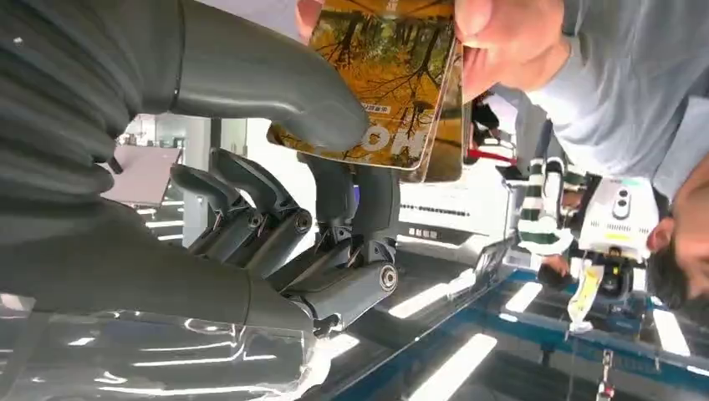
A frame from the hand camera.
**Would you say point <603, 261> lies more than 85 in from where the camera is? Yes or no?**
no

